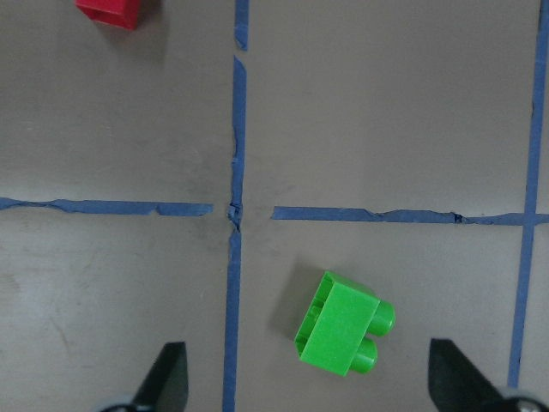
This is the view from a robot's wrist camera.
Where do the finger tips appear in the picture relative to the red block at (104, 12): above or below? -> below
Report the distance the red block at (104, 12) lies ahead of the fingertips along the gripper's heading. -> 10.8 cm
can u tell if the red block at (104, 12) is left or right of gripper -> left
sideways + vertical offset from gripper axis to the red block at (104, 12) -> left: 12.0 cm, then up: 16.8 cm
